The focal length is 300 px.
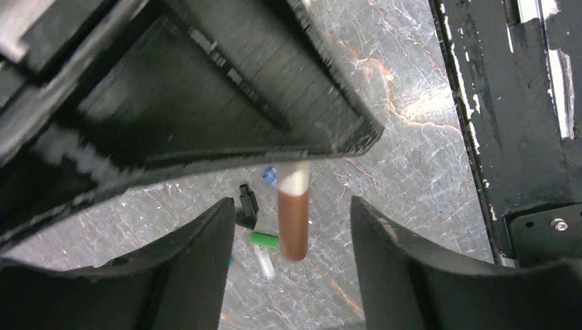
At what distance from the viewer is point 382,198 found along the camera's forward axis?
28.8cm

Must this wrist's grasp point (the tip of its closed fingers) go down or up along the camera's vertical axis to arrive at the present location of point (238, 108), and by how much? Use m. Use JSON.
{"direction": "up", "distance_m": 0.034}

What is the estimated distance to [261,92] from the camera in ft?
0.264

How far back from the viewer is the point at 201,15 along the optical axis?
0.222 ft

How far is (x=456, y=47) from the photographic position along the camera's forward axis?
23.0cm

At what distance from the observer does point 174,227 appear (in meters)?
0.354

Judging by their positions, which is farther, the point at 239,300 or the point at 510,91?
the point at 239,300

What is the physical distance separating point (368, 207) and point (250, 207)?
20.5cm

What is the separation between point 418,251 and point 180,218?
0.317 metres

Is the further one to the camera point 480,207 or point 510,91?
point 480,207

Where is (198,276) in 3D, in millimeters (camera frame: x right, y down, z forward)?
(-30, 35, 93)

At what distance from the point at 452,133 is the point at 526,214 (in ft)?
0.329

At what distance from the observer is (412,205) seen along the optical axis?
285mm

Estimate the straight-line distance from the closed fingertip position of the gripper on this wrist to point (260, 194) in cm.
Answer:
16.7

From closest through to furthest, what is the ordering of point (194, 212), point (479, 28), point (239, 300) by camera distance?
point (479, 28), point (194, 212), point (239, 300)

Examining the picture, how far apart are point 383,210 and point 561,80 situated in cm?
17.2

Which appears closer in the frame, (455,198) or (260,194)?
(455,198)

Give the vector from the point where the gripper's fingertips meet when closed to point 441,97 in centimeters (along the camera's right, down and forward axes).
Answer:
(12.3, -7.5, 9.6)

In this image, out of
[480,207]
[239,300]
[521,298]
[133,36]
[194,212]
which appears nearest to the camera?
[521,298]

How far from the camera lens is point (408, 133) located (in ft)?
0.855

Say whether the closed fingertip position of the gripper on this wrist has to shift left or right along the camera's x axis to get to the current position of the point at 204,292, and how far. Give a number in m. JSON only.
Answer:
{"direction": "left", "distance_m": 0.028}

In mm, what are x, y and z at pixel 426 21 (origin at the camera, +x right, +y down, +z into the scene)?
(101, -111, 227)

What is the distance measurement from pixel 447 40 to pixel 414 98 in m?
0.049

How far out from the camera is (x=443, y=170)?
0.266 meters

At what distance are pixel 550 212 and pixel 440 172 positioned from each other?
98 millimetres

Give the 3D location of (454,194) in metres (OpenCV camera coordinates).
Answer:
(0.147, 0.027, 0.273)

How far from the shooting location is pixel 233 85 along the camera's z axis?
7.7 cm
